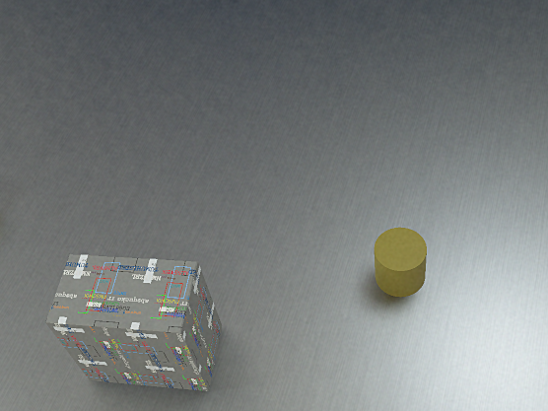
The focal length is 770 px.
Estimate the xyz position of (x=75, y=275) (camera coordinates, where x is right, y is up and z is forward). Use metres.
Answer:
(-0.137, -0.048, 0.530)

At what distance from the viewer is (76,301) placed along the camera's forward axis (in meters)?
0.518

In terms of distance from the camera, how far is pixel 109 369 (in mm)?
561

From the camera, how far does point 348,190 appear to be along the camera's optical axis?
664 mm

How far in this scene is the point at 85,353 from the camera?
54.4 cm

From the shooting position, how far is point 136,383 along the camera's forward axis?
1.895ft

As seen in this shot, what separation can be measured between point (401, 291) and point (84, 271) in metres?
0.237

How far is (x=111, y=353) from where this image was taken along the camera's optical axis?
537 mm

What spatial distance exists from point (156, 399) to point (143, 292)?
10.3cm

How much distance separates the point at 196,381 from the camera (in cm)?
55.7

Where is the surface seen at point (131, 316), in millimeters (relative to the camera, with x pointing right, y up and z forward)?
(-94, -73, 505)

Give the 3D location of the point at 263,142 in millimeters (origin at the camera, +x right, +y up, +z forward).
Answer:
(-10, 58, 709)

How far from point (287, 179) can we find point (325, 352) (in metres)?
0.170

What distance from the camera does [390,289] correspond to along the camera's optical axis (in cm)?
59.1

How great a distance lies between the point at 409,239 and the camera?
58.1 centimetres

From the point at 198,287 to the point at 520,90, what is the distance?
0.370 meters
